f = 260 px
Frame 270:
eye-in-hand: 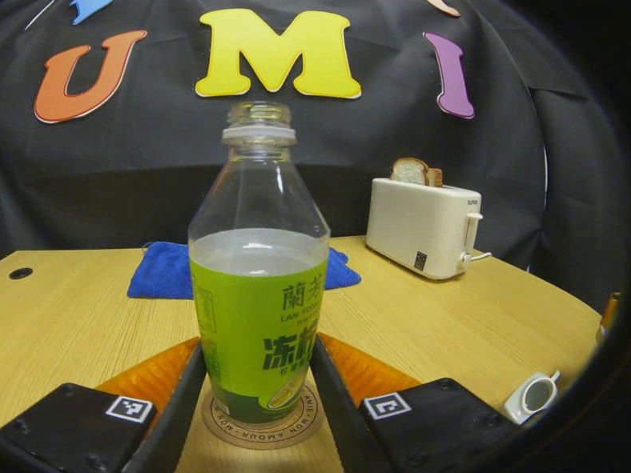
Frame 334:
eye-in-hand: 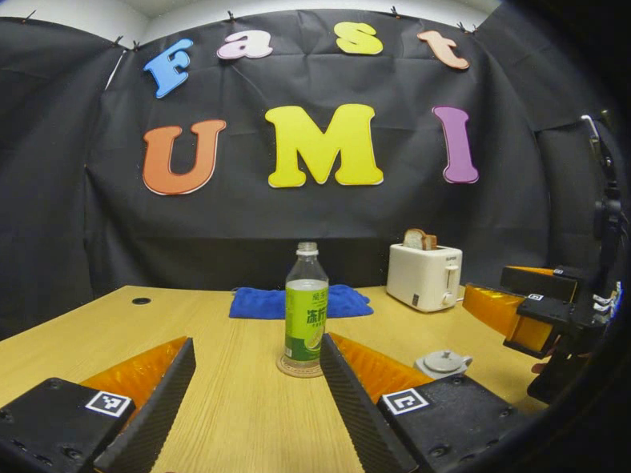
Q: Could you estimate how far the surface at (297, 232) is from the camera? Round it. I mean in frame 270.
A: approx. 4 inches
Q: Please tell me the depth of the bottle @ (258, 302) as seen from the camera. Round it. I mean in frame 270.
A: approx. 3 inches
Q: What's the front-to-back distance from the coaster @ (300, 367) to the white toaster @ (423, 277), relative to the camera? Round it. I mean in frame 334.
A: approx. 8 inches
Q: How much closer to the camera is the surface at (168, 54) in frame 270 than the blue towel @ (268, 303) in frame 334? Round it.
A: 10 inches
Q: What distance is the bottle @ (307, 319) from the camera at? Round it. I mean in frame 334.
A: approx. 12 inches
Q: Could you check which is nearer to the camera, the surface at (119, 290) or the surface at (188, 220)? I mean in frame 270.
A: the surface at (119, 290)
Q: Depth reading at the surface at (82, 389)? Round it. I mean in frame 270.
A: approx. 2 inches
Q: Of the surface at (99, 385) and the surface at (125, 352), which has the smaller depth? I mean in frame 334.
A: the surface at (99, 385)
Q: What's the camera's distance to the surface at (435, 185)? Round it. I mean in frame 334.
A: approx. 28 inches
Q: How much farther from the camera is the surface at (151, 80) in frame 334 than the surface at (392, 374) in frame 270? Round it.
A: 22 inches
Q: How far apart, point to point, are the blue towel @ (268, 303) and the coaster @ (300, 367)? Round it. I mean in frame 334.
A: approx. 11 inches
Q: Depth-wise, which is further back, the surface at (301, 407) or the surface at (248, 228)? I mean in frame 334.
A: the surface at (248, 228)
